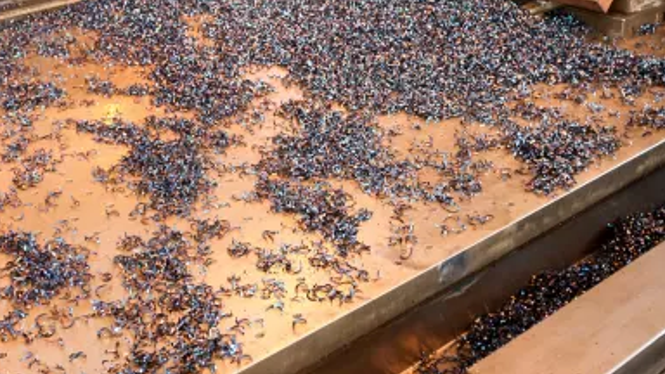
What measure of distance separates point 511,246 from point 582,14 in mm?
869

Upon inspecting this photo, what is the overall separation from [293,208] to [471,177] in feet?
0.90

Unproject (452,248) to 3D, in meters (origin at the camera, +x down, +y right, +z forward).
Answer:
(0.08, 0.16, 1.25)

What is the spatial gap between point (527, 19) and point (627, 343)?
3.28 feet

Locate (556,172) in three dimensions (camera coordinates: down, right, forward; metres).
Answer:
(-0.02, 0.33, 1.42)

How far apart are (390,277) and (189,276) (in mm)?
254

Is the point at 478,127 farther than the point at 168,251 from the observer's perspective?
Yes

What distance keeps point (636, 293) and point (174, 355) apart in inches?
23.0

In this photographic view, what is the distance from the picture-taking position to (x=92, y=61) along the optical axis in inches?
74.3

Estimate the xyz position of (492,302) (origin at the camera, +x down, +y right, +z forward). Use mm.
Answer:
(166, 231, 1389)

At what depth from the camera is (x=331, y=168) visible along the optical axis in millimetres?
1440

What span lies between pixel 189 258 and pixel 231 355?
212 mm

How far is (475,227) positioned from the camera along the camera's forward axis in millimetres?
1297

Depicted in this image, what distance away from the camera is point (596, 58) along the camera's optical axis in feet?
5.96

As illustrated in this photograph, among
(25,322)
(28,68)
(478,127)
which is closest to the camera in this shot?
(25,322)

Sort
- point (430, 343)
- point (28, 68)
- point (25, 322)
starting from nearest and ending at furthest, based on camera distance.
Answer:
1. point (25, 322)
2. point (430, 343)
3. point (28, 68)

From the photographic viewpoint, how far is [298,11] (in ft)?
6.87

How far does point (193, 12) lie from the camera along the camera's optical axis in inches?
84.0

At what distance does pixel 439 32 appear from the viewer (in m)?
1.93

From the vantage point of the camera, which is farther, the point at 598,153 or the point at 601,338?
the point at 598,153

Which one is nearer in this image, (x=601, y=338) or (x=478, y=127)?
(x=601, y=338)

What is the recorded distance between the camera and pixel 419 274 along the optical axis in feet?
3.93

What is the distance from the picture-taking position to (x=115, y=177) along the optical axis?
4.71ft
